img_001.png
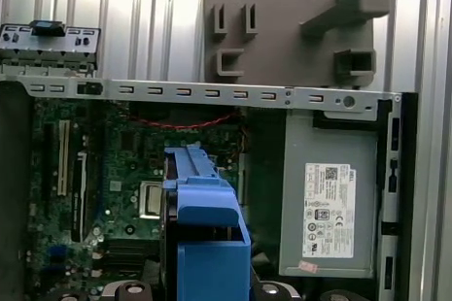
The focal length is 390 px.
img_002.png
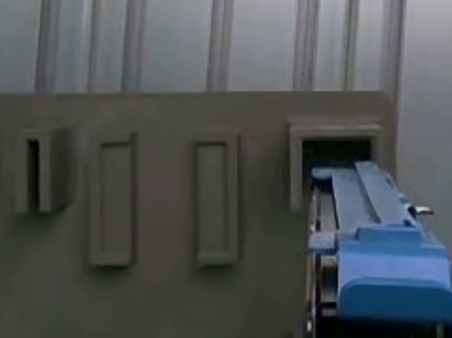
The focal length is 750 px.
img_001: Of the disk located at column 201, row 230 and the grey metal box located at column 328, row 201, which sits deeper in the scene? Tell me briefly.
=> The grey metal box sits farther back.
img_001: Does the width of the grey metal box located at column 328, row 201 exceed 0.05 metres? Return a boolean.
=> True
